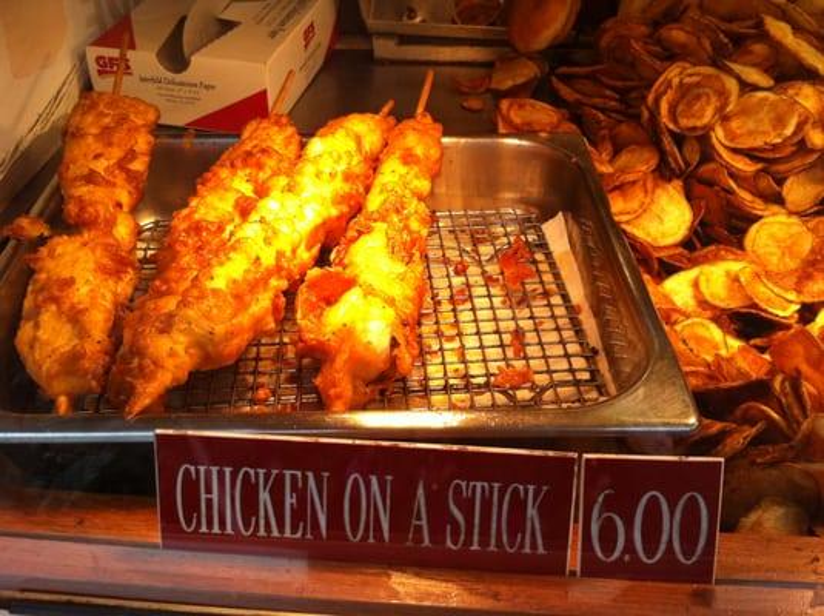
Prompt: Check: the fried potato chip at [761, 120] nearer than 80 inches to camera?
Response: yes

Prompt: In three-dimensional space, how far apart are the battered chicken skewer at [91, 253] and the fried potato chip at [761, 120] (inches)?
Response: 16.5 inches

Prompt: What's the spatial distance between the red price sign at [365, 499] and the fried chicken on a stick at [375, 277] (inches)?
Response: 6.8 inches

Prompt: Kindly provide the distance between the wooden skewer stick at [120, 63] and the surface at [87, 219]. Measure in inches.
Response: 5.2 inches

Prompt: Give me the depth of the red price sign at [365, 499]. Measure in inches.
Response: 21.8 inches

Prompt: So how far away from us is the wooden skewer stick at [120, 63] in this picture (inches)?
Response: 32.1 inches

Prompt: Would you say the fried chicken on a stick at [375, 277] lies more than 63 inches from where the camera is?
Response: no

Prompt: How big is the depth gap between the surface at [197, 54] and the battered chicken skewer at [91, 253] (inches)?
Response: 6.3 inches

